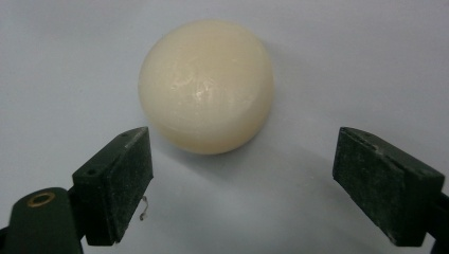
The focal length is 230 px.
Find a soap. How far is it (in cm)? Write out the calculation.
Pixel: (207, 86)
Edges: (138, 86), (273, 86)
Span in the image = 273 - 138 = 135 px
Real span: about 6.4 cm
Depth = focal length * real span / span in the image = 230 * 6.4 / 135 = 10.9 cm
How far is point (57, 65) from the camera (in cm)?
16.9
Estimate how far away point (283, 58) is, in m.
0.135
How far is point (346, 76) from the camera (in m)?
0.125
